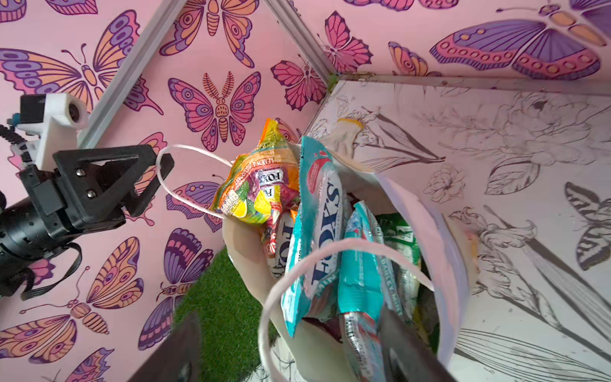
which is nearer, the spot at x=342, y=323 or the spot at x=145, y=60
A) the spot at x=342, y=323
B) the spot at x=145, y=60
A
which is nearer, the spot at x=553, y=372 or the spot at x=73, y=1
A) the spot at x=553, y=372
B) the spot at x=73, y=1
A
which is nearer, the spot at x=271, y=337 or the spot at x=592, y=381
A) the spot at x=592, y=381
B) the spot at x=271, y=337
A
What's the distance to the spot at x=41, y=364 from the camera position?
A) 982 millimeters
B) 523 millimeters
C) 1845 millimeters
B
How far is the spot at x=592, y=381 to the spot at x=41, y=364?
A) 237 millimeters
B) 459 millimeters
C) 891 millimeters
C
